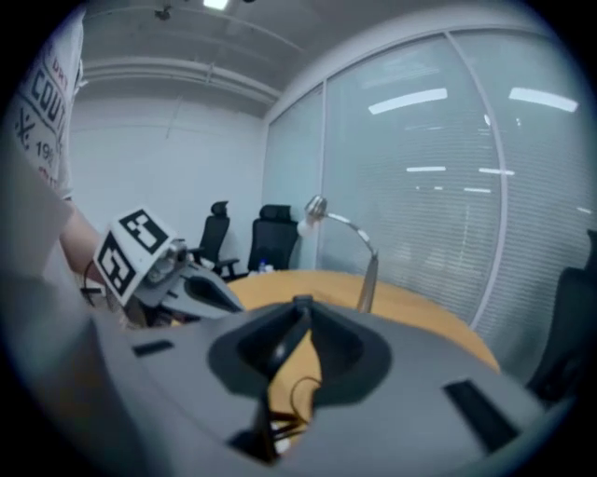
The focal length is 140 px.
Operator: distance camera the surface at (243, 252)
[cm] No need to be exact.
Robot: It's roughly 195 centimetres from the lens.
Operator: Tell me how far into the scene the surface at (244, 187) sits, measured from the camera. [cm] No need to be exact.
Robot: That's 187 centimetres.
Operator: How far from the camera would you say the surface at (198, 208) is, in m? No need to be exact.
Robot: Roughly 1.56 metres.
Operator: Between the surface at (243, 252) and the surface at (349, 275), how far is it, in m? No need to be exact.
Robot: Best guess: 1.62 metres.
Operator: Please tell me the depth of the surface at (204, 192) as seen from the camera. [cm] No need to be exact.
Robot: Somewhere near 158 centimetres.
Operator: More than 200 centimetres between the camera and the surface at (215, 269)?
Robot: Nope
